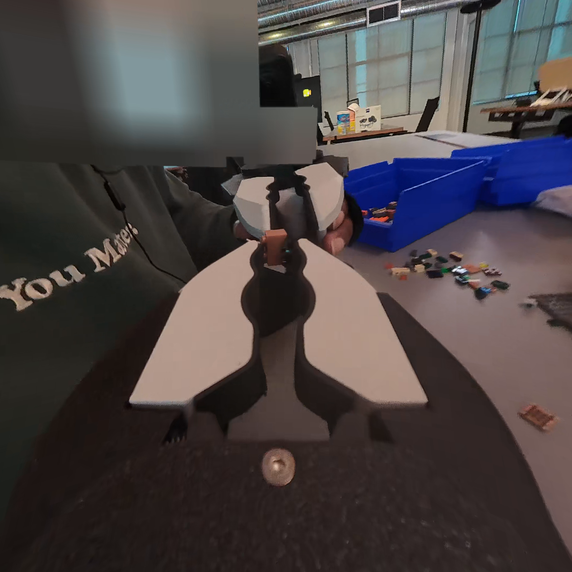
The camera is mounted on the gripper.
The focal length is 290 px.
what is distance of the open blue bin at pixel (418, 201) to the camera
44.9 cm
I need the depth offset of pixel (515, 291) relative to the brown plate at pixel (537, 418), please.
13.2 cm
What's the range from the camera to pixel (548, 352)?
26.9 cm
From the camera's point of view, is pixel (536, 474) or pixel (382, 342) farther away?
pixel (536, 474)
